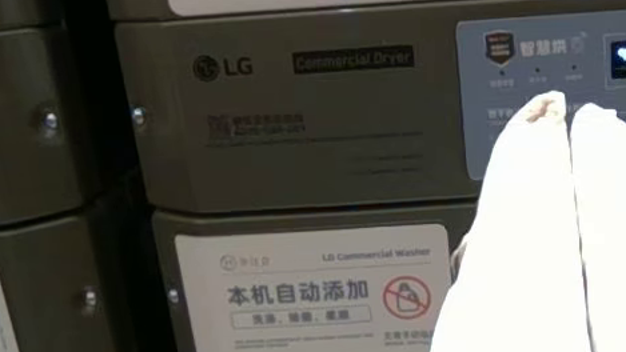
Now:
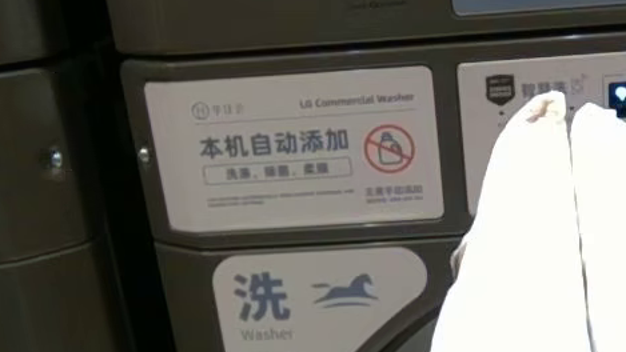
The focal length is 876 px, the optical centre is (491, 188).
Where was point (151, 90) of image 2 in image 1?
[181, 242]
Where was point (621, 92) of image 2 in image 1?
hidden
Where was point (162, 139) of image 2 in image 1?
[191, 287]
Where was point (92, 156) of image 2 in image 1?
[123, 292]
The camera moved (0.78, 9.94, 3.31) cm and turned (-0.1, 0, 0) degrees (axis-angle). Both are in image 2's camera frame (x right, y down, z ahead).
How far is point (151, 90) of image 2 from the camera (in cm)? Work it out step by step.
In image 1: (181, 242)
Lens distortion: small
With the camera's turn undone = (181, 242) rotated by (0.1, 0, 0) degrees = (181, 240)
Parallax in y = 240 - 90 = 150 px
Pixels from centre = 240 - 188 = 52 px
Depth = (focal length * move down - pixels from centre * move ahead) / parallax = (876 * 9.94 - 52 * 3.31) / 150 = (8707.44 - 172.12) / 150 = 8535.32 / 150 = 56.9 cm
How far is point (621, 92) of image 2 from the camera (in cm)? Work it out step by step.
In image 1: hidden, so can't triangulate
Depth by eye ~ 56.1 cm
